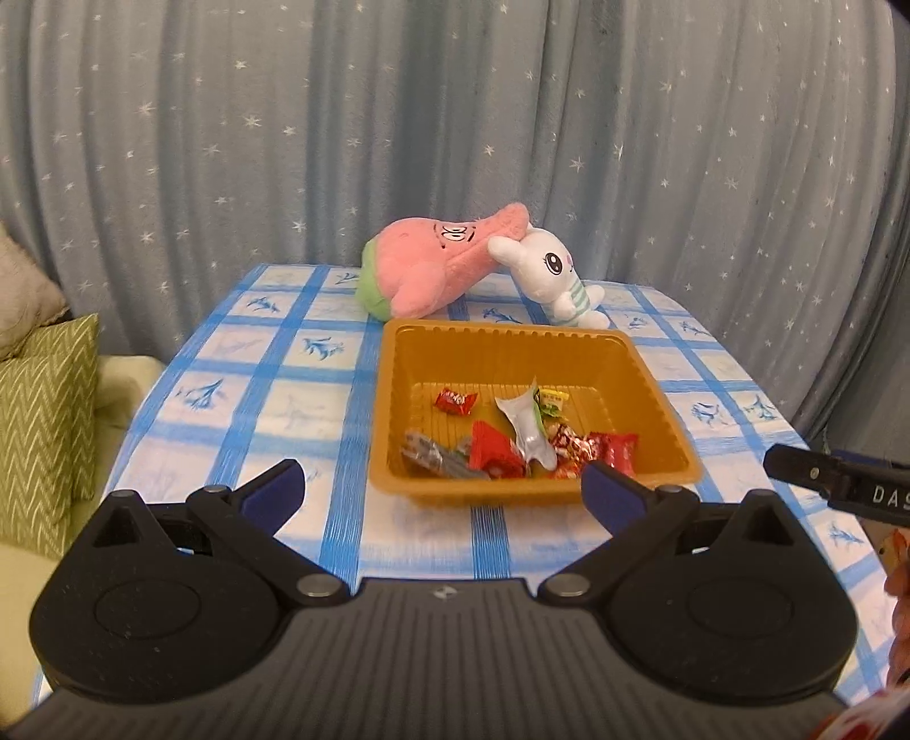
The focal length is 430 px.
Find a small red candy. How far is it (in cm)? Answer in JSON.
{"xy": [454, 402], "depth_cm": 41.3}
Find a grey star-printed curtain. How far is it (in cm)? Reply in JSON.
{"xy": [455, 143], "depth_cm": 67.0}
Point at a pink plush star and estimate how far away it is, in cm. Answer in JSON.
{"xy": [438, 268], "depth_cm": 50.8}
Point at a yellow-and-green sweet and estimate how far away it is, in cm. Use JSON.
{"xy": [552, 400], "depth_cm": 43.1}
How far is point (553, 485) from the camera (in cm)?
28.5
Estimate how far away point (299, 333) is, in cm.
52.6
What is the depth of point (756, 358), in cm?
99.0
